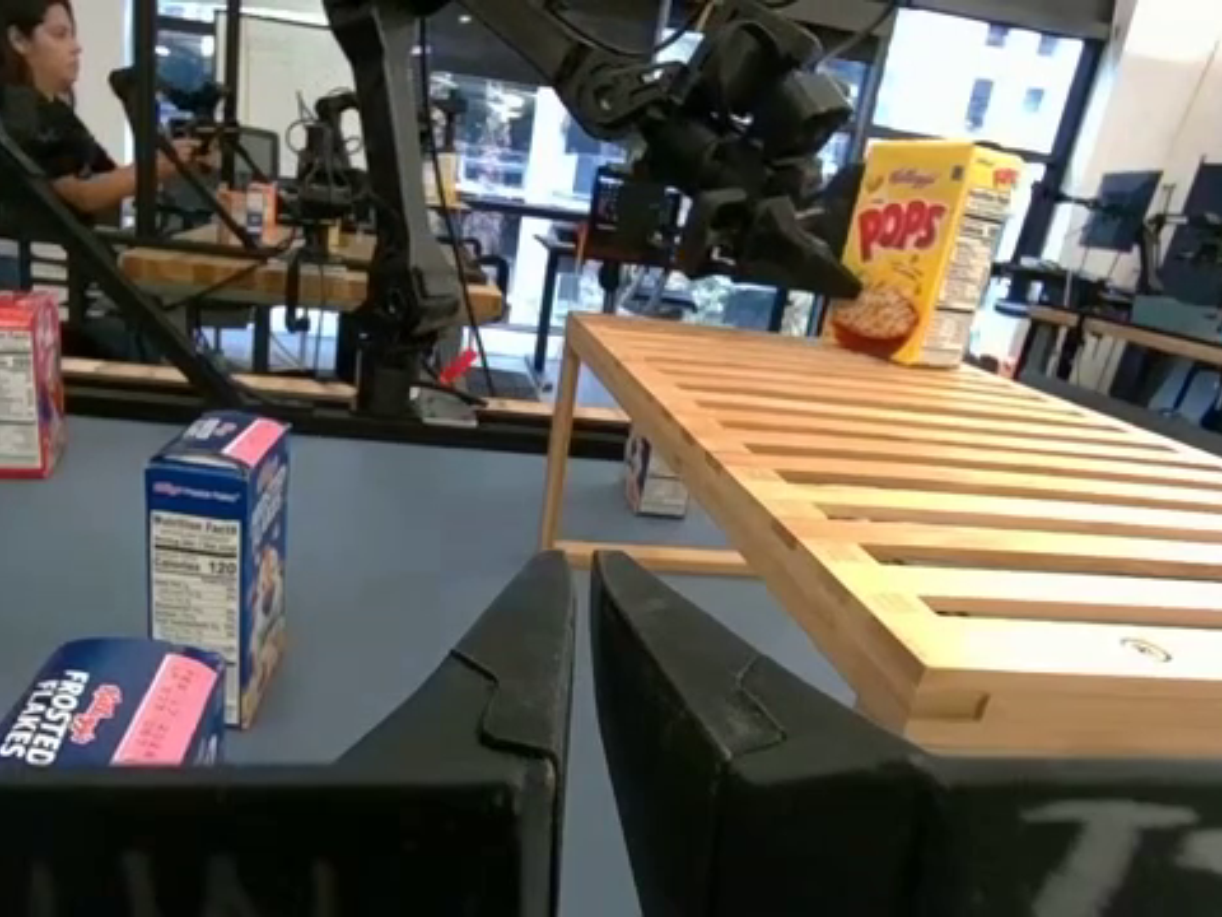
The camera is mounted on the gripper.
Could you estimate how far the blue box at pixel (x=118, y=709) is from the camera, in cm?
17.8 cm or so.
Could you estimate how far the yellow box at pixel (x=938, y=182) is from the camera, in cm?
44.5 cm or so.
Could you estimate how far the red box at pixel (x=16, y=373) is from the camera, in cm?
55.1 cm or so.
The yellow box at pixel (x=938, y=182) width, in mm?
Something like 84 mm.
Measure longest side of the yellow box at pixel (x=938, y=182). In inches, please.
Best guess, 4.7 in.
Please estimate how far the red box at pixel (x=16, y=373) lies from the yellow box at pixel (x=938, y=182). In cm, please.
About 57.9 cm apart.
